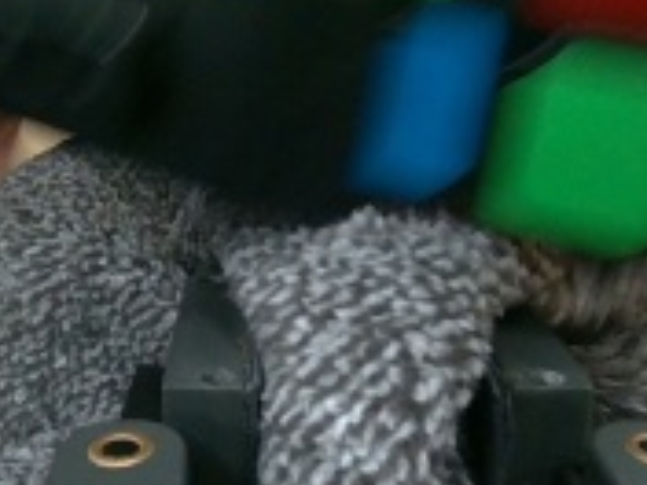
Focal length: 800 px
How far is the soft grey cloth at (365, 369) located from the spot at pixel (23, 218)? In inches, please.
2.0

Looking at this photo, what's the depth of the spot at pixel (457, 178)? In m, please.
0.075

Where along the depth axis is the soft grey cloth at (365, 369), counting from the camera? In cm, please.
7.2

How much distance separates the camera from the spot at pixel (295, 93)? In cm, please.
7.0

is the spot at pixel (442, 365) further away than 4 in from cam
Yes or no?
No

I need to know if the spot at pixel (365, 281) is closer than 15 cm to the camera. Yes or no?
Yes

